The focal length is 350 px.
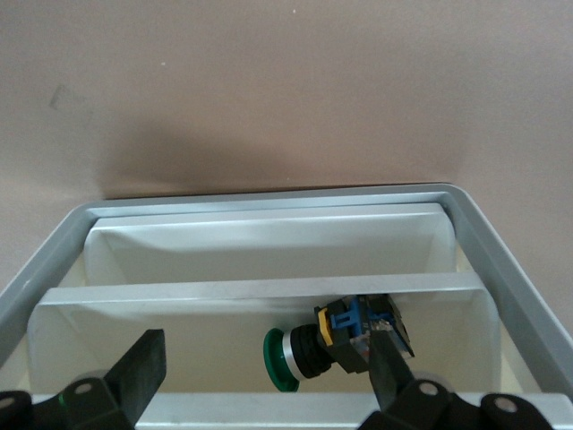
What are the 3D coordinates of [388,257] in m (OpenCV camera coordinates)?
(0.073, 0.029, 0.256)

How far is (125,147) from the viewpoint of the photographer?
0.237 metres

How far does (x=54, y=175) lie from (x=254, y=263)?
6.38 inches

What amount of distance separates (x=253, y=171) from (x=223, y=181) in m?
0.025

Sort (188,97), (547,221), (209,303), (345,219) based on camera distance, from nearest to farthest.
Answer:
(209,303) < (188,97) < (345,219) < (547,221)

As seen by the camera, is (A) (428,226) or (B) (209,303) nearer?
(B) (209,303)

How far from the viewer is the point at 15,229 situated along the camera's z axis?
0.290 m

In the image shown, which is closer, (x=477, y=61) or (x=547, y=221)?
(x=477, y=61)

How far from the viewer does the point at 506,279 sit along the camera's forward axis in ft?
0.578

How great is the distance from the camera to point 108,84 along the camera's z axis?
0.690 feet

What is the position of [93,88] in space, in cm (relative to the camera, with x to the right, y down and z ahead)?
(-12.1, -8.1, 21.2)

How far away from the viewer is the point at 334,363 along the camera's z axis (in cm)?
20.5

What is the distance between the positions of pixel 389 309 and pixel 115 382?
12.7 centimetres

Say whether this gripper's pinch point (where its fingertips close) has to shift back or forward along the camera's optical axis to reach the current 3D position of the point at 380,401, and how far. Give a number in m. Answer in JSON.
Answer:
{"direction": "back", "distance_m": 0.035}

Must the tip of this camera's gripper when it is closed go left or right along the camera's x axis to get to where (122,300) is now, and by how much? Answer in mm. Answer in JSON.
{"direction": "left", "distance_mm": 83}

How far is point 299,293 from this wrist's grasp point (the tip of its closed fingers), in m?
0.035

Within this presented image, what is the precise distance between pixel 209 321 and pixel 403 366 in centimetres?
11.9

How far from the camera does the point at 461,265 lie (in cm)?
21.8

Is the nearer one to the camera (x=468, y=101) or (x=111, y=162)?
(x=468, y=101)

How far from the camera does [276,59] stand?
0.199 metres

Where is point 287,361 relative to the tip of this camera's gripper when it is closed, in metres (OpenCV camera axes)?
(0.010, 0.017, 0.027)

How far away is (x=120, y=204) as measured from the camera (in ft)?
0.834

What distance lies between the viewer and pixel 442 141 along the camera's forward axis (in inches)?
8.94

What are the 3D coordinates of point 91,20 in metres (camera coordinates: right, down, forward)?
(-0.108, -0.109, 0.189)

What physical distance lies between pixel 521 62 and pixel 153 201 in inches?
9.89

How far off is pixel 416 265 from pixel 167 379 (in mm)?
199

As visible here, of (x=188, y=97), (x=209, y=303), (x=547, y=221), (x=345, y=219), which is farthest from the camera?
(x=547, y=221)
